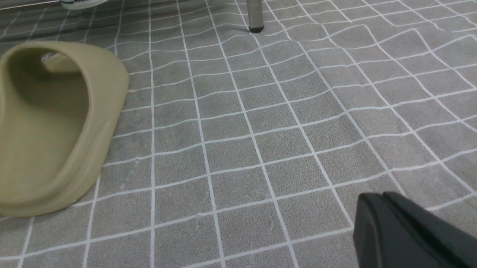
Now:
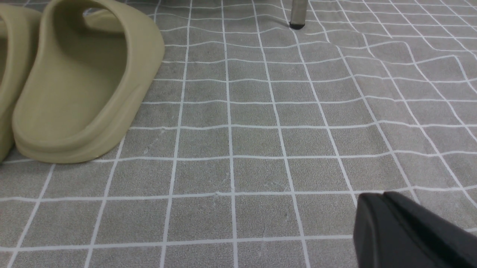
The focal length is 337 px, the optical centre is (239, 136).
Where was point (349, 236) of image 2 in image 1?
[335, 232]
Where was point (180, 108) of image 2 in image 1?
[152, 135]
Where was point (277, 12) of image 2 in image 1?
[235, 19]
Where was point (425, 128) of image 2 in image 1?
[395, 108]
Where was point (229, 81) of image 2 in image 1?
[198, 98]
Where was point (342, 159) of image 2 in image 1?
[318, 155]
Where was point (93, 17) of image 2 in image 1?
[53, 61]
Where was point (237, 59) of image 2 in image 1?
[203, 74]
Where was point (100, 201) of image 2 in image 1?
[83, 246]
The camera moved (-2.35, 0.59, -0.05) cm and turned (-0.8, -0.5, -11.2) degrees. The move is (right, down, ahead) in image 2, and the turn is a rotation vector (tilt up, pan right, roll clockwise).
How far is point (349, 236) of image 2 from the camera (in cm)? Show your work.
Match in image 1: (335, 232)
Lens distortion: small
With the camera's turn undone = (335, 232) rotated by (0.8, 0.5, 11.2) degrees = (318, 244)
Parallax in x = 318 - 349 = -31 px
Pixels from centre = 318 - 239 = 79 px
Depth = (focal length × move right - pixels from centre × move ahead) / parallax = (337 × (-2.35) - 79 × (-0.05)) / (-31) = (-791.95 - (-3.95)) / (-31) = -788 / (-31) = 25.4 cm
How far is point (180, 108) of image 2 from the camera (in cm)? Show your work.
Match in image 1: (152, 135)
Lens distortion: small
With the camera's turn undone = (152, 135) rotated by (0.8, 0.5, 11.2) degrees = (157, 114)
Parallax in x = 157 - 180 = -23 px
Pixels from centre = 157 - 239 = -82 px
Depth = (focal length × move right - pixels from centre × move ahead) / parallax = (337 × (-2.35) - (-82) × (-0.05)) / (-23) = (-791.95 - 4.1) / (-23) = -796.05 / (-23) = 34.6 cm
